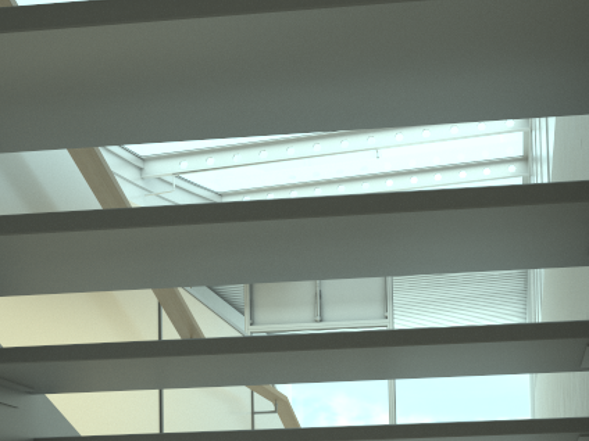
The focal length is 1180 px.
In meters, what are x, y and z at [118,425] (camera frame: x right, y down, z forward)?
(-0.59, 0.68, 3.95)

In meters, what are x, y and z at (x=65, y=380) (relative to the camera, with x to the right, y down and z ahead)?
(-0.58, 0.41, 3.02)

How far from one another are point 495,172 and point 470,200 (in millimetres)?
12727

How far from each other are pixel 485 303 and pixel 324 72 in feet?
46.9

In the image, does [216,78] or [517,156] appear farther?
[517,156]

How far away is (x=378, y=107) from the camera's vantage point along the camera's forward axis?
2.13 meters

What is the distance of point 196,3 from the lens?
1.82 meters

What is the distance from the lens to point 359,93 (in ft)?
6.81

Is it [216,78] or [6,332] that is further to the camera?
[6,332]

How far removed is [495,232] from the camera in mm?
2309

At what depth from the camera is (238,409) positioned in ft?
18.4

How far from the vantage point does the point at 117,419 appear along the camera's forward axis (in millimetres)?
3944

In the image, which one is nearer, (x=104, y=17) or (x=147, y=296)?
(x=104, y=17)

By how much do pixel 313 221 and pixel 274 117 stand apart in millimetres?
199

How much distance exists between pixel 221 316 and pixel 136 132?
10.6 ft

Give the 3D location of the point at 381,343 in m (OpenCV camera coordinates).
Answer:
(0.19, 0.27, 2.61)

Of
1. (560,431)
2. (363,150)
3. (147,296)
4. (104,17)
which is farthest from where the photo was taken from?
(363,150)

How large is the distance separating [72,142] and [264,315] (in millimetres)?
14372

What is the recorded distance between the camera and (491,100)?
2102mm

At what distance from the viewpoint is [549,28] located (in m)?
1.84

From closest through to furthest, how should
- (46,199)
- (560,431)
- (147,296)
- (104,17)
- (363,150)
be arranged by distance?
(104,17) < (560,431) < (46,199) < (147,296) < (363,150)

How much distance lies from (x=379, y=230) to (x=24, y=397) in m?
1.33

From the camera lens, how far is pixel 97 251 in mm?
2433
